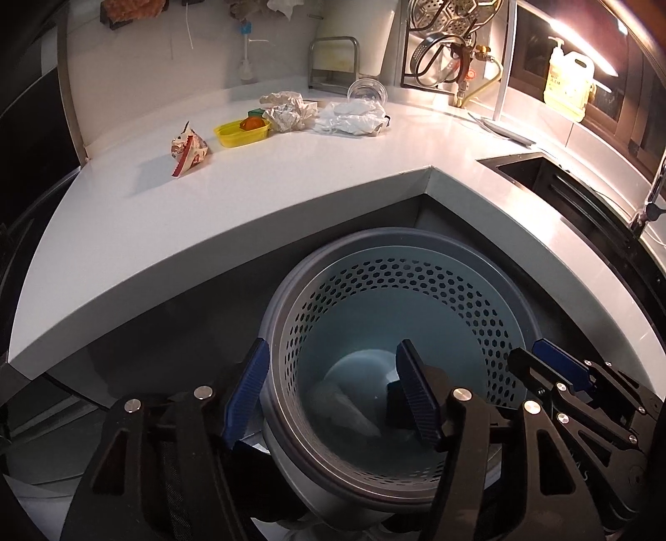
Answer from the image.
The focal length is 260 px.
**How far back from the lens is the surface at (x=249, y=214)?**
17.4 cm

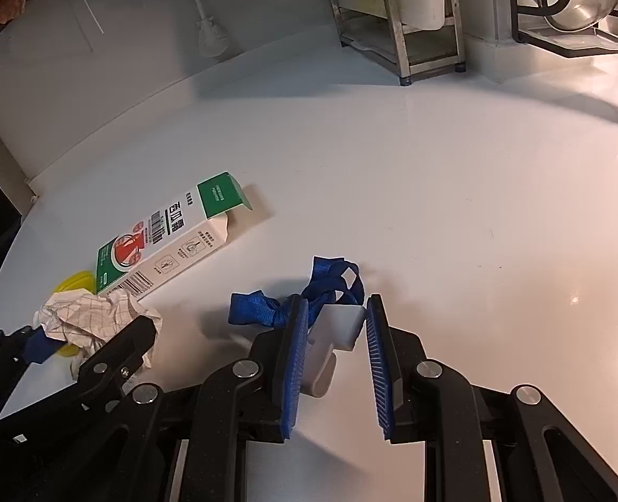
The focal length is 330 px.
**How far back from the lens is the surface at (x=236, y=356)?**
16.1 cm

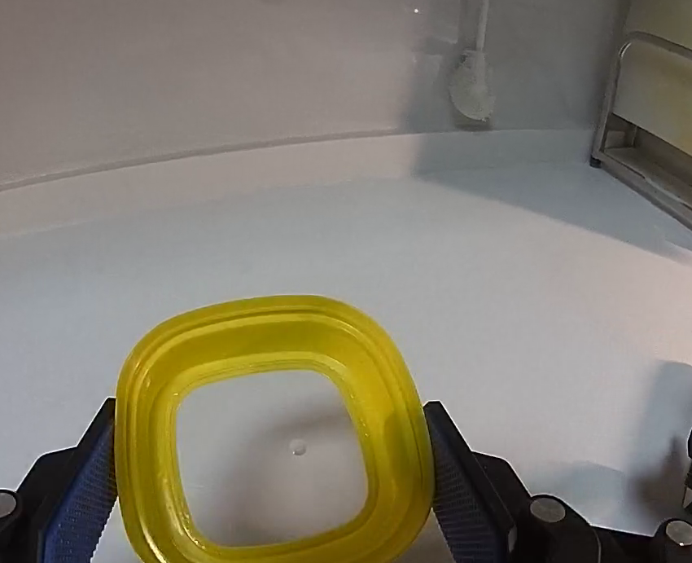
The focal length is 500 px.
**How far back from the lens is the surface at (x=142, y=12)?**
29.1 cm

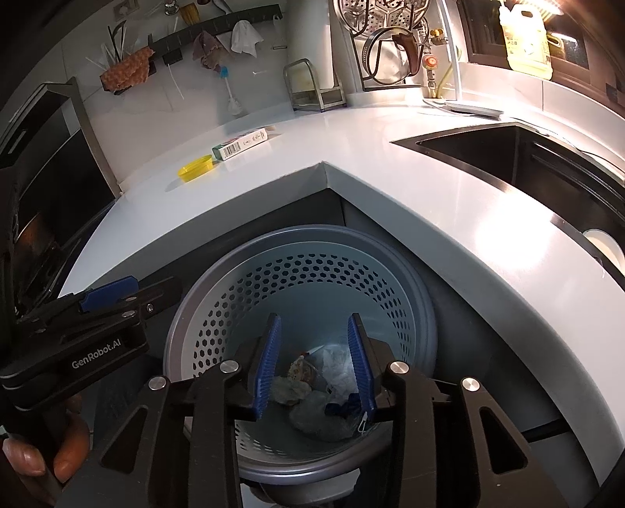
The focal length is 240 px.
**How far back from the lens is the surface at (x=269, y=136)?**
45.4 cm

